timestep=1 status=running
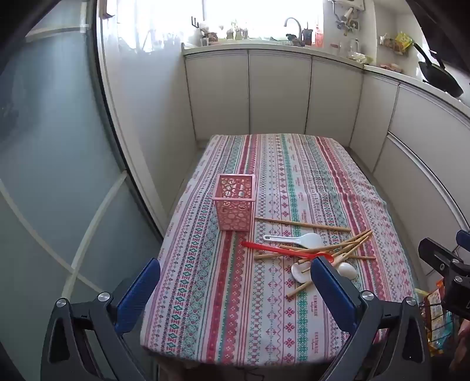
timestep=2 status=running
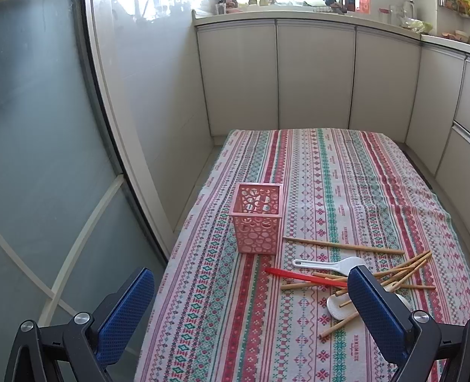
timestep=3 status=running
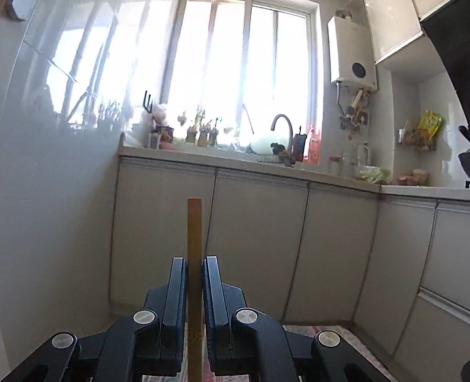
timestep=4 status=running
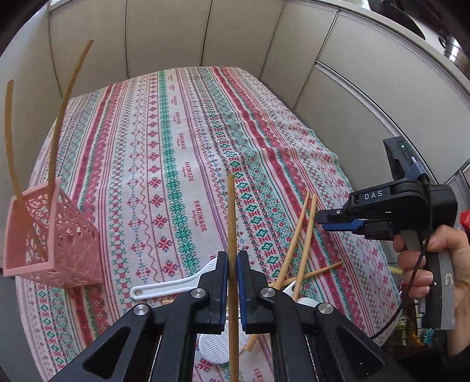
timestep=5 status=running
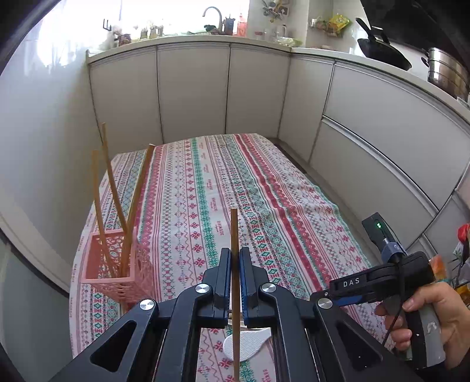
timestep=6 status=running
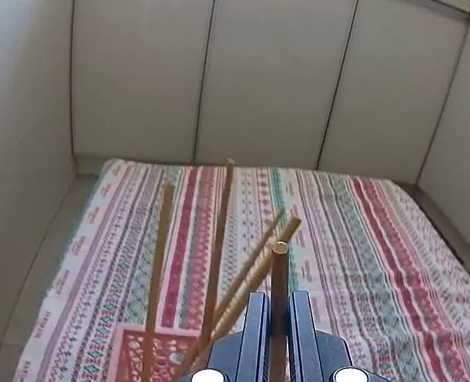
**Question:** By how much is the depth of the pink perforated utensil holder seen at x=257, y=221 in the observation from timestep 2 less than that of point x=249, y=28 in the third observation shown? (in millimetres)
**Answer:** 1445 mm

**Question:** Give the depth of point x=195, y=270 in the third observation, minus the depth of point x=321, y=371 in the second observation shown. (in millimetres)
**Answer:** -107 mm

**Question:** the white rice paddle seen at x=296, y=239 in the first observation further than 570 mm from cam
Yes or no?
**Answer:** no

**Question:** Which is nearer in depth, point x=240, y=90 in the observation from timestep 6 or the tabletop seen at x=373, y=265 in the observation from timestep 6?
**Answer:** the tabletop seen at x=373, y=265 in the observation from timestep 6

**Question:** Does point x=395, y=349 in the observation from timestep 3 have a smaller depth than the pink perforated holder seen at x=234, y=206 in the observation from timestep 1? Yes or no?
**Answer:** no

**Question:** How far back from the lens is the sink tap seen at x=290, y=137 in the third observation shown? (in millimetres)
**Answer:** roughly 1543 mm

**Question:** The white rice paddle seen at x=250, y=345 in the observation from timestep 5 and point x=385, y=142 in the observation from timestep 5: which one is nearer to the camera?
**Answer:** the white rice paddle seen at x=250, y=345 in the observation from timestep 5

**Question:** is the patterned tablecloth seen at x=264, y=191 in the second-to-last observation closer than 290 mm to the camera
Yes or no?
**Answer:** no

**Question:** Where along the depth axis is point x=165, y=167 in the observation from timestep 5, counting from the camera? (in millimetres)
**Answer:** roughly 491 mm

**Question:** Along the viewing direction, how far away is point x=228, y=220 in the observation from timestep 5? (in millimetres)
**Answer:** roughly 367 mm

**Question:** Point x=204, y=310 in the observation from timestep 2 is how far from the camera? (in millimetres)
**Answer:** roughly 320 mm

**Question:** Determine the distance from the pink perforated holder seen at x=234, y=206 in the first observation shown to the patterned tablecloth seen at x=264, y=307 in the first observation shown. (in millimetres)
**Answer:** roughly 194 mm

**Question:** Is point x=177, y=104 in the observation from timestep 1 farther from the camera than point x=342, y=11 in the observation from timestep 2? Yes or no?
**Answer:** no

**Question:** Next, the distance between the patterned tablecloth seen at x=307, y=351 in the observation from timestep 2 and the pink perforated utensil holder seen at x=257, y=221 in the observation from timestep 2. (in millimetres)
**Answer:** roughly 207 mm

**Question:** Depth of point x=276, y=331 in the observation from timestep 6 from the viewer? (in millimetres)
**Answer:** roughly 110 mm

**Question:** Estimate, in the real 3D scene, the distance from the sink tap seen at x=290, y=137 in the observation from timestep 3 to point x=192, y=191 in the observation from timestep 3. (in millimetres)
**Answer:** roughly 761 mm

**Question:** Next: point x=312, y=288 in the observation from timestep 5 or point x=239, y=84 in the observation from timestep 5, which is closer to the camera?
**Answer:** point x=312, y=288 in the observation from timestep 5

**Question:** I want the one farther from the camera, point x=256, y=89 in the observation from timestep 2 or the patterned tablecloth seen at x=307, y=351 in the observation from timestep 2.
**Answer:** point x=256, y=89 in the observation from timestep 2

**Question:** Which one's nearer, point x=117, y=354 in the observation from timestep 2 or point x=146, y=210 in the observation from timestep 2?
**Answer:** point x=117, y=354 in the observation from timestep 2

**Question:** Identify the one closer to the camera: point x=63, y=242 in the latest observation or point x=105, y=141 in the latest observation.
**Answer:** point x=63, y=242 in the latest observation

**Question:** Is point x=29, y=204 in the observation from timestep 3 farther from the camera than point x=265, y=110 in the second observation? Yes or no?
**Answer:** no

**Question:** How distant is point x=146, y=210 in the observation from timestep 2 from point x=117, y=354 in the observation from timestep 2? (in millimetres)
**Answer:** roughly 445 mm

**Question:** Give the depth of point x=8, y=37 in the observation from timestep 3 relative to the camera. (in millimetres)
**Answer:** roughly 168 mm

